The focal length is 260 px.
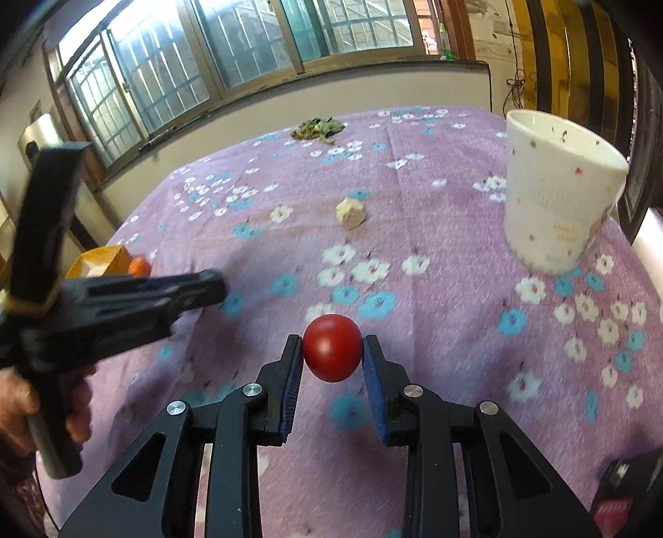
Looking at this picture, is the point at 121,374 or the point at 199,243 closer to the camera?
the point at 121,374

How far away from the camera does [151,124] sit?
121.7 centimetres

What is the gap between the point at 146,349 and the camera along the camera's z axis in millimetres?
193

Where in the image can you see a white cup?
[559, 198]

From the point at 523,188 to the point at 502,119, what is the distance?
1.342ft

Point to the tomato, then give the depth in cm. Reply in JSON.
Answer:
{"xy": [331, 347], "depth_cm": 10.6}

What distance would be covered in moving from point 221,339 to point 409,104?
124.0cm

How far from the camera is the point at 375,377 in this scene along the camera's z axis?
0.086 metres

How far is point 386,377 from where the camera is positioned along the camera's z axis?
0.084 meters

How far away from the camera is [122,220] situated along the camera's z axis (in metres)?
1.568

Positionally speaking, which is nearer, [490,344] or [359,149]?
[490,344]

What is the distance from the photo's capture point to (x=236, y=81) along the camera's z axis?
3.401 feet

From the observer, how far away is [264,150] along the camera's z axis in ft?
1.573

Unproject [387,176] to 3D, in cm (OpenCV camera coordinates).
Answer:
(6.9, -11.9, 28.2)

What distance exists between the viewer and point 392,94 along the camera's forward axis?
93.1 centimetres

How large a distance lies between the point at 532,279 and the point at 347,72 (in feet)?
3.876

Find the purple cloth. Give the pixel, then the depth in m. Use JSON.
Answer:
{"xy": [456, 331], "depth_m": 0.141}

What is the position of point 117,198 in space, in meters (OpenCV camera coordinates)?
(-1.650, -0.610, 1.400)

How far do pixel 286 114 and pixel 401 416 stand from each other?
1311 millimetres

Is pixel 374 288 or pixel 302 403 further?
pixel 374 288
